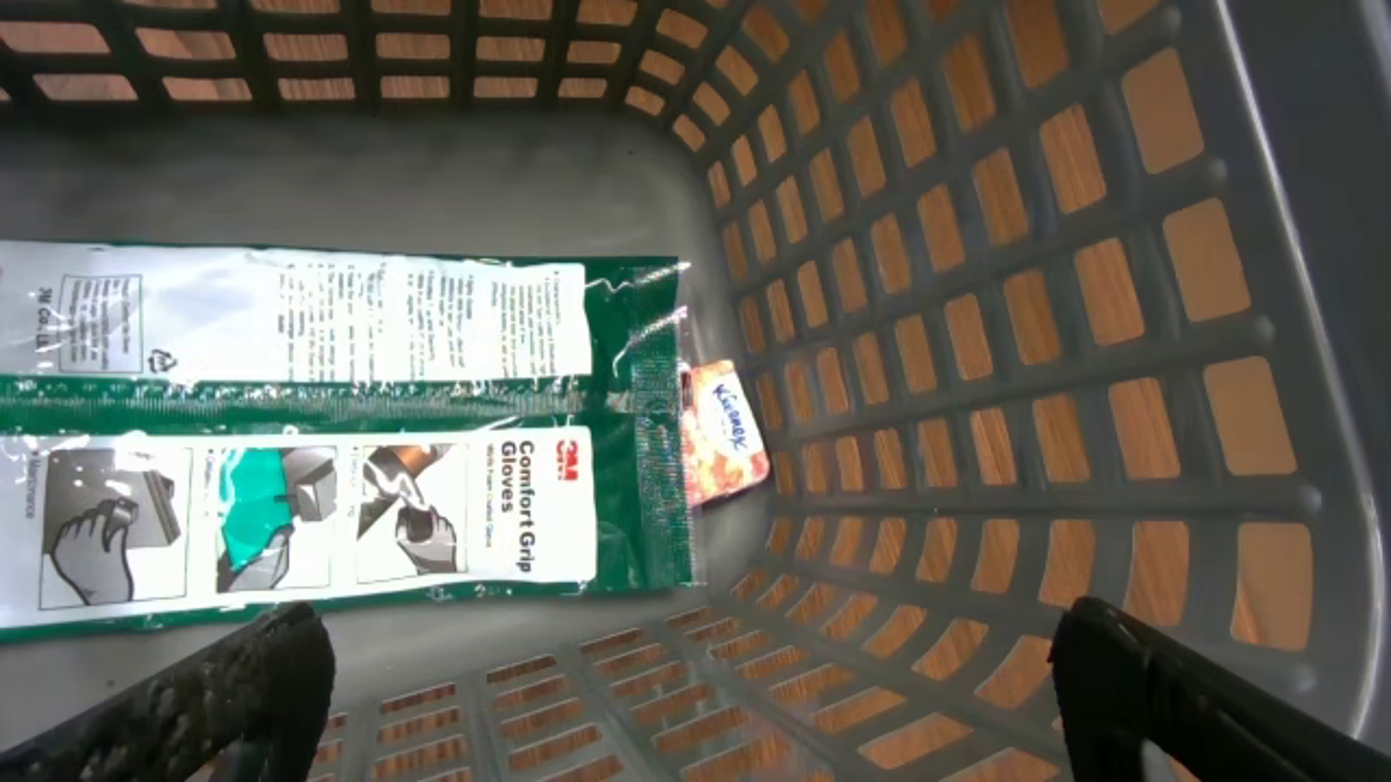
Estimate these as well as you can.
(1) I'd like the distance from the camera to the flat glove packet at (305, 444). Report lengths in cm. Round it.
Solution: 25 centimeters.
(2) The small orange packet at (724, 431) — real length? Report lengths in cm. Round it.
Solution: My estimate is 6 centimeters.
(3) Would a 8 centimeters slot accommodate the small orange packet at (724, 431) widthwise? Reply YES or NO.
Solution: YES
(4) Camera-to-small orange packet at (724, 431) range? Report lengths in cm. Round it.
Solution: About 30 centimeters.
